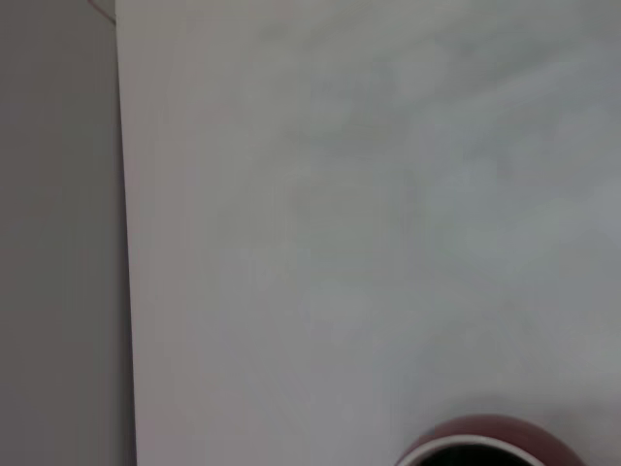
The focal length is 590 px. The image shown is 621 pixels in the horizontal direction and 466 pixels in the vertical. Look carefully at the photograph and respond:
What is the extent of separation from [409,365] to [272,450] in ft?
0.304

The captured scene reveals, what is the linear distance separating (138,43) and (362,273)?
0.871 feet

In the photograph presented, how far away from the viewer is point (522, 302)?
0.301 m

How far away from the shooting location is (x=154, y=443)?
36.6cm

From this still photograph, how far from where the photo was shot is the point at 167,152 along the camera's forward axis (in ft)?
1.383

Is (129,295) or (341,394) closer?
(341,394)

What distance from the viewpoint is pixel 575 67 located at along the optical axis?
0.321 m

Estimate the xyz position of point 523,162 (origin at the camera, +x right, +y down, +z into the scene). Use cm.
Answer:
(11.7, -3.9, 31.9)

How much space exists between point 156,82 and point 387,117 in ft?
0.612

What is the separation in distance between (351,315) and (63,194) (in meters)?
0.220

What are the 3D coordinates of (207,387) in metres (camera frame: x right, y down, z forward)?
(-0.059, 0.093, 0.361)

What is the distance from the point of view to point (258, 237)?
1.225ft

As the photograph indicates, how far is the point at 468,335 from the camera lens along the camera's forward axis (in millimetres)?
307

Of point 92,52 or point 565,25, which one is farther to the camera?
point 92,52

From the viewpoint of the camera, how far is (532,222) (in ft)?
1.013

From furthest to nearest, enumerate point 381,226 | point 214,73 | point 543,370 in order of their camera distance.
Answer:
point 214,73
point 381,226
point 543,370

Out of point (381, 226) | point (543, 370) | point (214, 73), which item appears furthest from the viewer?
point (214, 73)

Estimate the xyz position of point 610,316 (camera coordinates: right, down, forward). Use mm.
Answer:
(145, 38, 283)

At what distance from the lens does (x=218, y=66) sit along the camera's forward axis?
423 millimetres

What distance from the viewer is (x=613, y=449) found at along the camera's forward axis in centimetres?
26.9

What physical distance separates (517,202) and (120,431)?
294 millimetres

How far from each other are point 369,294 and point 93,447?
0.675 ft

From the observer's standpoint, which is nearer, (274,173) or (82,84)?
(274,173)
